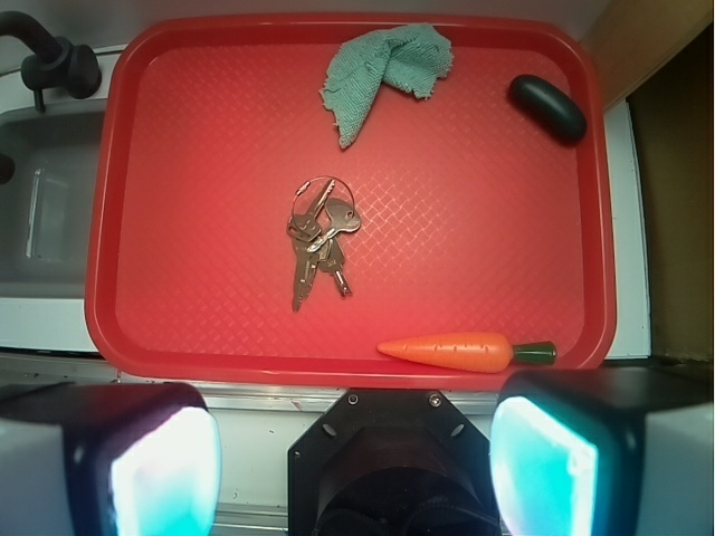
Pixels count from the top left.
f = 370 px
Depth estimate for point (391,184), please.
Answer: 29.5 cm
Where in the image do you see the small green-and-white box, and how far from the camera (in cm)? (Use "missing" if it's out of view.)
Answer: missing
